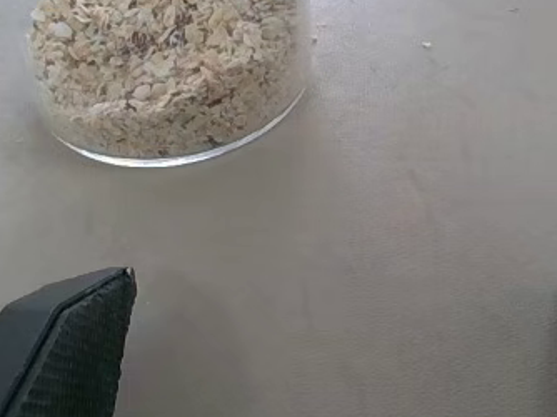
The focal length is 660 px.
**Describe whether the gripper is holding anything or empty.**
Empty, holding nothing

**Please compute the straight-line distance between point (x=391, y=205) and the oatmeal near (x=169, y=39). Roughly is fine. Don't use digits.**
Five centimetres

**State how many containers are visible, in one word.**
One

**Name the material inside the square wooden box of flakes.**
The container is round and clear, not a square wooden box, and it holds what look like oat flakes.

